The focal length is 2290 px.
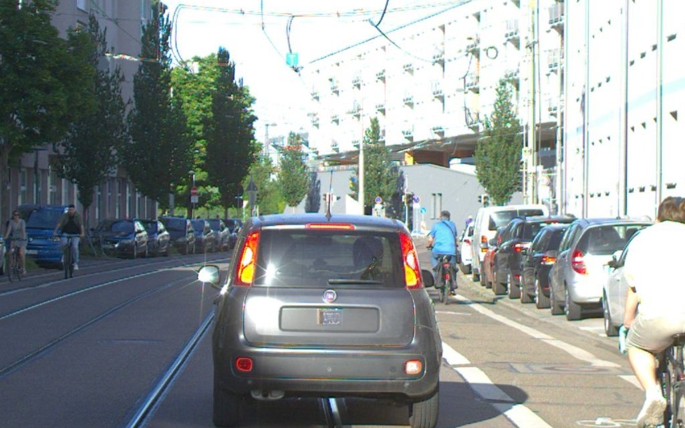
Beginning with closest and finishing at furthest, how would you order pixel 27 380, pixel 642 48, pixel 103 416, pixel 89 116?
pixel 103 416, pixel 27 380, pixel 642 48, pixel 89 116

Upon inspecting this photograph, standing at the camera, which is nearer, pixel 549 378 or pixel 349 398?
pixel 349 398

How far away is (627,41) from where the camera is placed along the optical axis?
6217 centimetres

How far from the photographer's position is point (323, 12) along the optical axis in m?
62.6

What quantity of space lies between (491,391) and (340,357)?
4966mm

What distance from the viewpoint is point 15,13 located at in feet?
222

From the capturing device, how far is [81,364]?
22.8m

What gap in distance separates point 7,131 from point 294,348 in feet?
170

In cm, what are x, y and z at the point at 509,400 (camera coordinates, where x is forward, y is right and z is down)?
(1949, 142, 158)

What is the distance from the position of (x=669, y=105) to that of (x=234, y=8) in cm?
1623

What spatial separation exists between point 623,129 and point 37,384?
4501 cm

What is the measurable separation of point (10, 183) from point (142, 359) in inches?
2209

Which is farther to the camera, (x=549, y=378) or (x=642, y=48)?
(x=642, y=48)

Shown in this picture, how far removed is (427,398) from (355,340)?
0.64 meters

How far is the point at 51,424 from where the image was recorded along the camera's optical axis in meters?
16.5

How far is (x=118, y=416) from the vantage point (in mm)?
17140

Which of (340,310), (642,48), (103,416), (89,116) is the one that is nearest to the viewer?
(340,310)

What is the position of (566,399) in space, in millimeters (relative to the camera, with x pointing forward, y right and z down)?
(19838, 1938, 1596)

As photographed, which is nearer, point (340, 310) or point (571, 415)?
point (340, 310)

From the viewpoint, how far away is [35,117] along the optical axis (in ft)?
221

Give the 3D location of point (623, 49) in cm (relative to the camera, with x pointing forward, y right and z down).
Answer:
(6471, 792, -460)

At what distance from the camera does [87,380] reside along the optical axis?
820 inches

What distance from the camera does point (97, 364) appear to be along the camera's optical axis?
22.8 m
